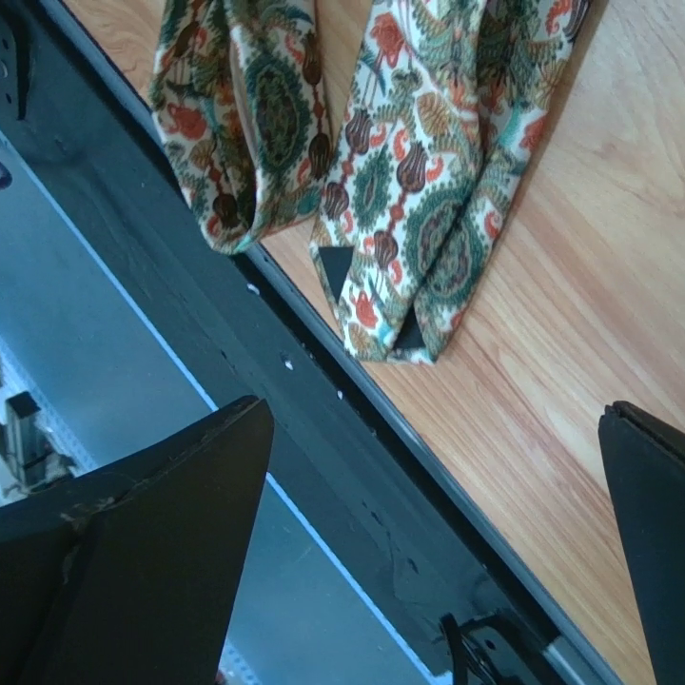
Depth-wise, along the approach, the necktie at <461, 58> lies in front of the fingers by 9.2 cm.
Laterally, the necktie at <461, 58> lies away from the gripper tips by 0.8 cm right.
